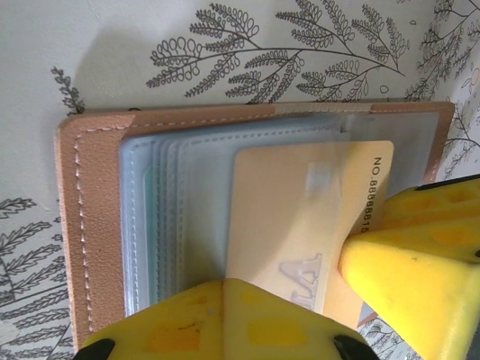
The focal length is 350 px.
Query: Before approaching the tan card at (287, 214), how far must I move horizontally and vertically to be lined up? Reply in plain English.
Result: 0.7 in right and 0.6 in up to line up with the tan card at (287, 214).
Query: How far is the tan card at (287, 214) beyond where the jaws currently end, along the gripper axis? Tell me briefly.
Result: Looks like 0.6 in.
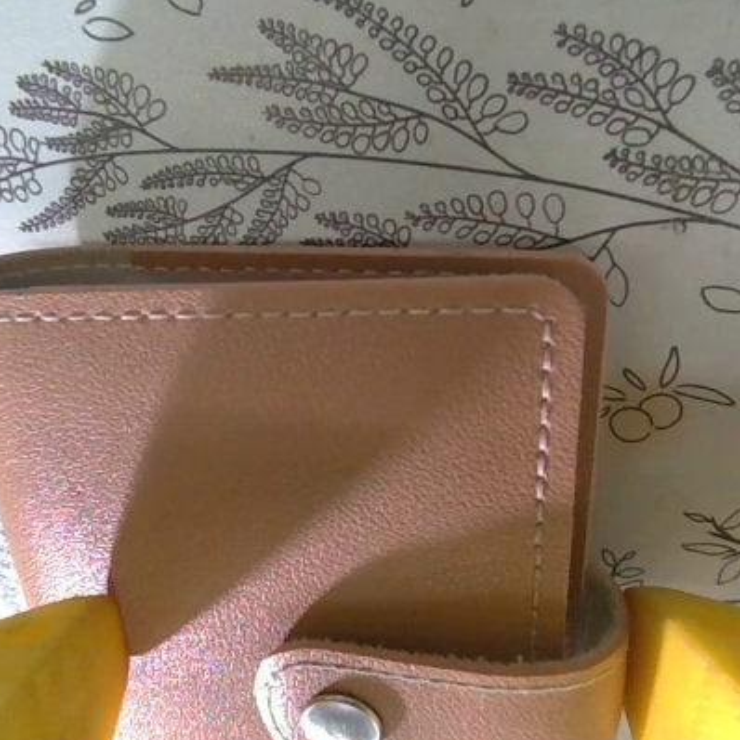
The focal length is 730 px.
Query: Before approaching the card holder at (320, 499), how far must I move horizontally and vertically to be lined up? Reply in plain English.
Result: 0.2 in left and 0.9 in up to line up with the card holder.
